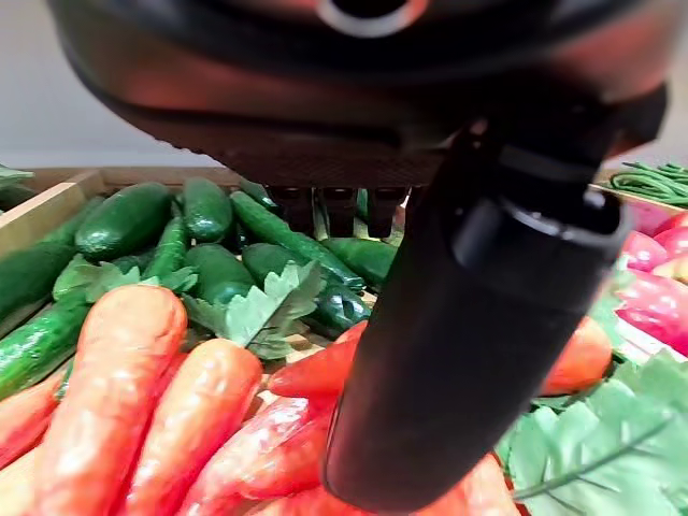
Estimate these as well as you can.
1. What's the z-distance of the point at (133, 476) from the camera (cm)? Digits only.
12.3
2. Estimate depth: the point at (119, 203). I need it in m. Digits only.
0.314
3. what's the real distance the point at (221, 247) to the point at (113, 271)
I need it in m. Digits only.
0.090
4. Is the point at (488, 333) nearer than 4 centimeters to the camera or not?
No
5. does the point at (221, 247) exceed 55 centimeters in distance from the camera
No
